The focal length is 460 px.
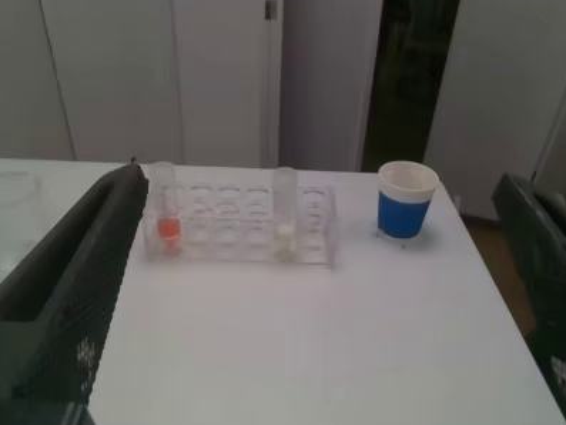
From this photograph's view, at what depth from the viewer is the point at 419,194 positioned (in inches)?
22.60

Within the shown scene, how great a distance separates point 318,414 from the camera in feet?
1.37

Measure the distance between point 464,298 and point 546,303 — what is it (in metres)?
0.48

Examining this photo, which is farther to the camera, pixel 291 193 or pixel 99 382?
pixel 291 193

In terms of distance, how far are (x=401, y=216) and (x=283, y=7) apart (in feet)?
2.28

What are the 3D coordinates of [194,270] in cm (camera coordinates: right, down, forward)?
(-10.9, 7.1, 57.1)

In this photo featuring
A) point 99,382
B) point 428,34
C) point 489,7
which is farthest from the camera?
point 428,34

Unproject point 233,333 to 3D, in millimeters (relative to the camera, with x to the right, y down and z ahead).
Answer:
(-53, 127, 492)

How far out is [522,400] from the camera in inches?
17.14

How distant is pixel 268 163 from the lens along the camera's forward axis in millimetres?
1304

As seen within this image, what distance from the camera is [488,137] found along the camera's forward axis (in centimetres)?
162.1

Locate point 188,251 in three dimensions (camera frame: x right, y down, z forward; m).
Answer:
(-0.121, 0.050, 0.594)

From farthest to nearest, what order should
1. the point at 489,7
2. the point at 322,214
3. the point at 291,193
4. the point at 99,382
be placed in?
the point at 489,7 > the point at 322,214 > the point at 291,193 > the point at 99,382

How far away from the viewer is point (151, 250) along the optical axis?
58.7 cm

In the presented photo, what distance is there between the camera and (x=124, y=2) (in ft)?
4.27

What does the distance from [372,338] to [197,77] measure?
1071 mm

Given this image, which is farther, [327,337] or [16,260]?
[16,260]

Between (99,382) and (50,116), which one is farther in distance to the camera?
(50,116)

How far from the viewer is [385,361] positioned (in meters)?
0.47

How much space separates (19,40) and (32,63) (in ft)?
0.24

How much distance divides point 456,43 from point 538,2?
0.813 feet

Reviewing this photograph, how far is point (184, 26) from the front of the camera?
130.5 cm

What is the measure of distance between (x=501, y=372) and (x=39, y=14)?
1.48 metres
